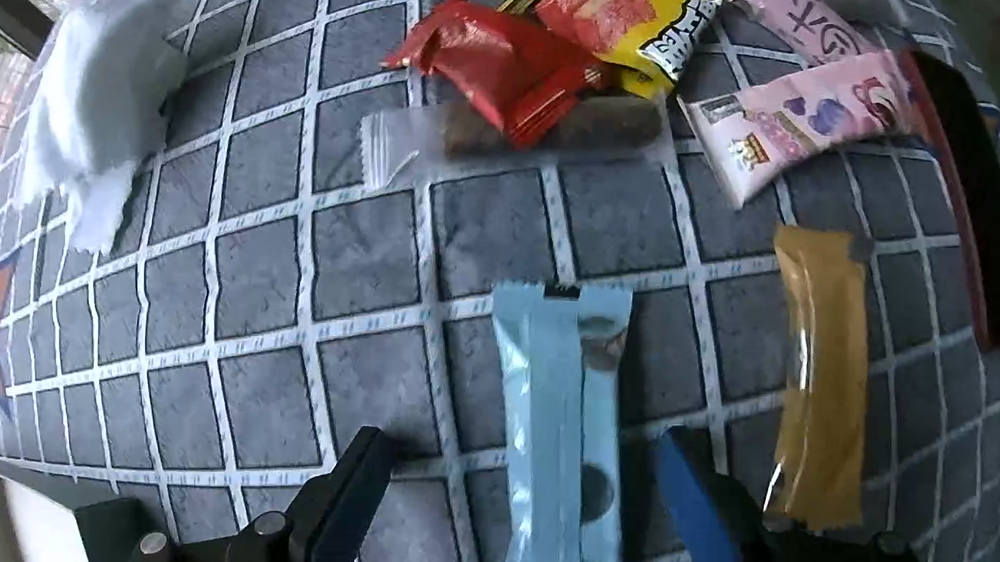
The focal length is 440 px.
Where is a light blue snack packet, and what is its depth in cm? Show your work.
Location: (560, 343)
Edge pixels: (507, 453), (618, 455)
Size in the image = √((618 − 507)² + (455 − 453)²) = 111 px
True size ≈ 2.9 cm
Distance = focal length × true size / size in the image = 440 × 2.9 / 111 = 11.5 cm
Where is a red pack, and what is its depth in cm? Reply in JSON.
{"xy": [516, 71], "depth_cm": 11.6}
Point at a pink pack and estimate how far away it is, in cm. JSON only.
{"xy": [751, 133], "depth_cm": 12.0}
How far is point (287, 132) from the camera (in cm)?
13.1
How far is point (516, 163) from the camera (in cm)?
13.0
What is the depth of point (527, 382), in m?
0.11
